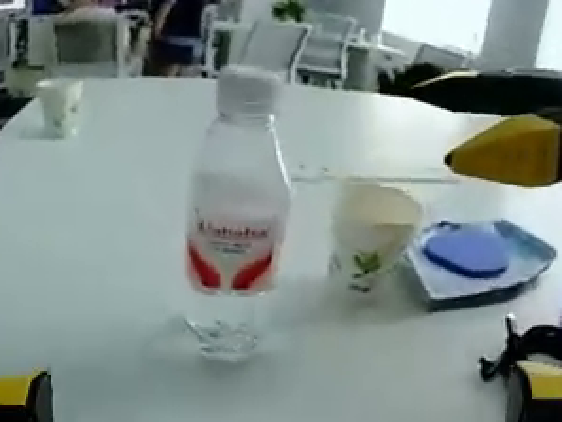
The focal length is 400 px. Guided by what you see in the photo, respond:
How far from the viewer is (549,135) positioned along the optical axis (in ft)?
0.429

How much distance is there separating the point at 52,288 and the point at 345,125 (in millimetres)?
632

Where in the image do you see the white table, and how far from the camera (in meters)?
(95, 307), 0.267 meters

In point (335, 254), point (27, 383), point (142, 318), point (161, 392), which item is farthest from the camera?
point (335, 254)

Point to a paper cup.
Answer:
[371,239]

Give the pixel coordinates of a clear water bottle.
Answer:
[235, 214]

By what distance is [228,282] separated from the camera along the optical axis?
0.210 m

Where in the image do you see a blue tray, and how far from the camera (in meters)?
[479,258], 0.374 meters

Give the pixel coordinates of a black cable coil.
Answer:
[526,354]

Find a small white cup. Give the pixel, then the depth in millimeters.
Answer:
(59, 103), 515 millimeters

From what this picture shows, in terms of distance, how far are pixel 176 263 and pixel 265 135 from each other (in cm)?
18.0

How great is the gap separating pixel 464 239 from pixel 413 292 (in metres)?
0.115

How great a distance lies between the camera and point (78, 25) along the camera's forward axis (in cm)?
178.7

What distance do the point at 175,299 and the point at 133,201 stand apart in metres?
0.160

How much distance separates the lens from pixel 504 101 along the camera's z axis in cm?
22.3

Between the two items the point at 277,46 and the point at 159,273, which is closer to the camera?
the point at 159,273

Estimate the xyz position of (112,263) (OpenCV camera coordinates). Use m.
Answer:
(-0.142, 0.045, 0.316)

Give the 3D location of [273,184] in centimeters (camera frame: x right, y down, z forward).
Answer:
(-0.4, -1.3, 19.7)

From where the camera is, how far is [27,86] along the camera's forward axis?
2.155m

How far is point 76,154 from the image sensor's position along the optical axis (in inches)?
19.55

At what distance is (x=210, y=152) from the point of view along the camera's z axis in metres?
0.189

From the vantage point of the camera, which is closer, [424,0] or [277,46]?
[277,46]

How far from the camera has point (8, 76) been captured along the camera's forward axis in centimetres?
206.2
